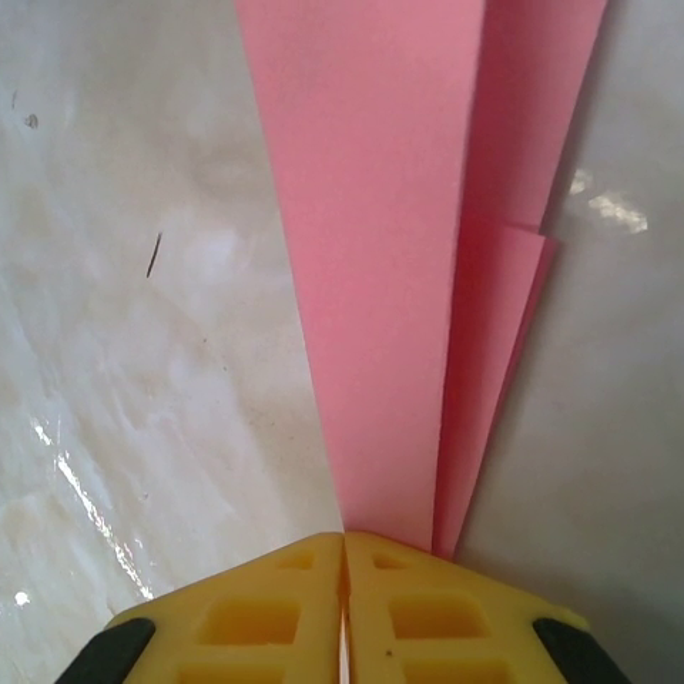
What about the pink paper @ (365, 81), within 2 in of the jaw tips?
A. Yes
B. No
B

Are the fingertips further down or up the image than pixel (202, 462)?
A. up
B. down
B

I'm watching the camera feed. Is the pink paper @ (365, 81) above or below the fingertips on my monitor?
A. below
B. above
B

